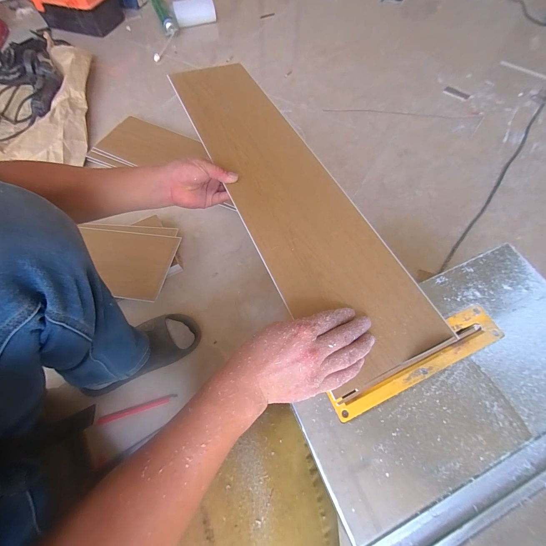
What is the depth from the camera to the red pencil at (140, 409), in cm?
57.5
